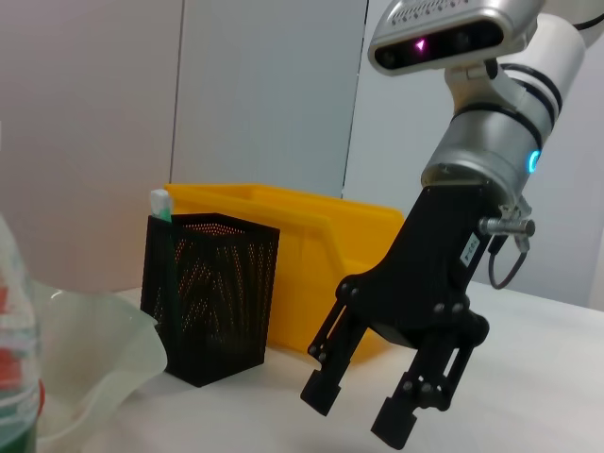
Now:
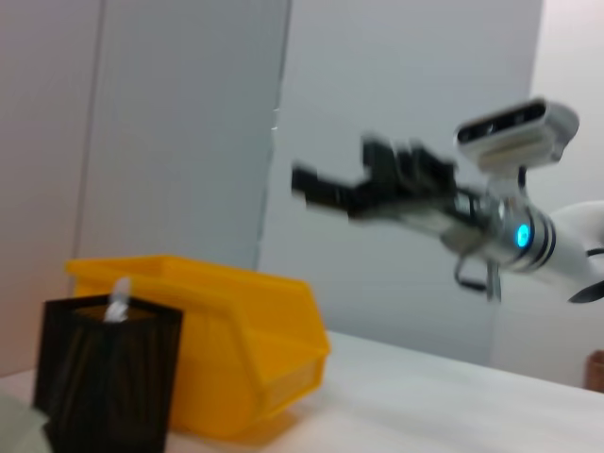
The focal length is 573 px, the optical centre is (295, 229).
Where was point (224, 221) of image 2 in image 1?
[309, 155]
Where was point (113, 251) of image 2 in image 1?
[205, 180]
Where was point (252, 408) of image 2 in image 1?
hidden
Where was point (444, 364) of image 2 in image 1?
[541, 301]
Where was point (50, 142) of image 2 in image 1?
[144, 69]
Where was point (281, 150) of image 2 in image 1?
[368, 82]
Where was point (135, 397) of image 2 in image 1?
[235, 309]
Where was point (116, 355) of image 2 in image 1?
[217, 266]
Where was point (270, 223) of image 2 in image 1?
[355, 158]
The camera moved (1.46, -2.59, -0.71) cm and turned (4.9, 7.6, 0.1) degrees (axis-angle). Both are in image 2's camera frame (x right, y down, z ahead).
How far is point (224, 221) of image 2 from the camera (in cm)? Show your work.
In image 1: (309, 155)
Lens distortion: small
Without the rotation = (309, 155) rotated by (-4.9, -7.6, -0.1) degrees = (233, 204)
Parallax in y = 204 - 221 = -17 px
Pixels from centre = 204 - 229 = -25 px
Depth = (focal length * move down - pixels from centre * move ahead) / parallax = (573 * (-2.59) - (-25) * (-0.71)) / (-17) = (-1484.07 - 17.75) / (-17) = -1501.82 / (-17) = 88.3 cm
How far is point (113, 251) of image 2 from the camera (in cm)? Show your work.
In image 1: (205, 180)
Lens distortion: small
Without the rotation = (205, 180) rotated by (-4.9, -7.6, -0.1) degrees = (125, 229)
Parallax in y = 229 - 251 = -22 px
Pixels from centre = 229 - 229 = 0 px
Depth = (focal length * move down - pixels from centre * move ahead) / parallax = (573 * (-2.59) - 0 * (-0.71)) / (-22) = (-1484.07 - 0) / (-22) = -1484.07 / (-22) = 67.5 cm
